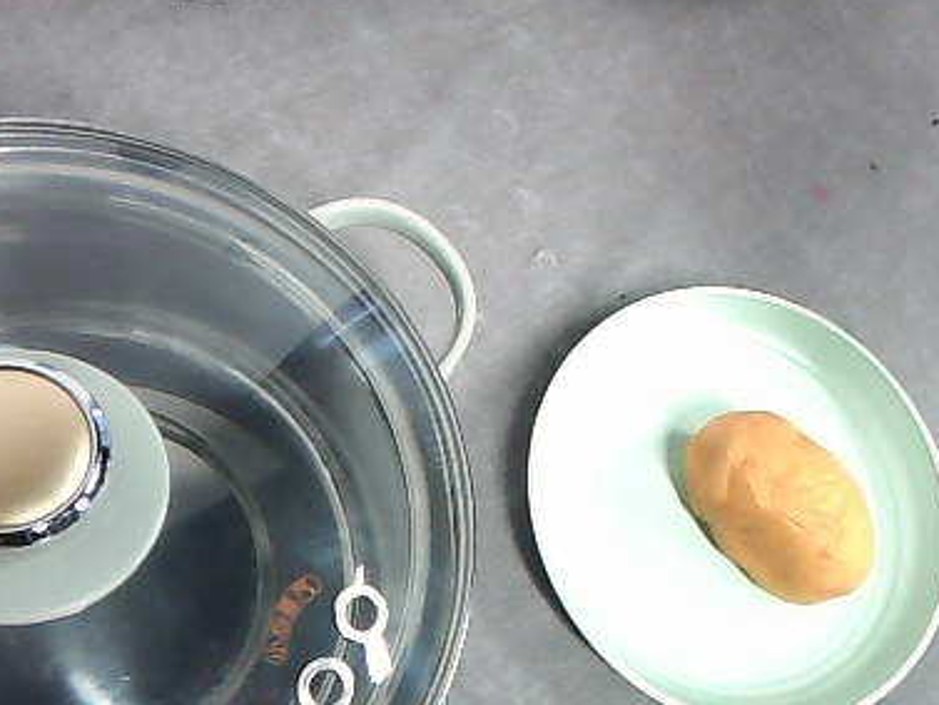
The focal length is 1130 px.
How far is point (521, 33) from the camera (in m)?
0.573
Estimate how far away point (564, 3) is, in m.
0.584
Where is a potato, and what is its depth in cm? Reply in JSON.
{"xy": [780, 506], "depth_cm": 47.2}
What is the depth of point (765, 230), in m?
0.575
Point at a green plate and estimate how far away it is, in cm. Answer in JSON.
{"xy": [731, 656], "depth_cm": 50.2}
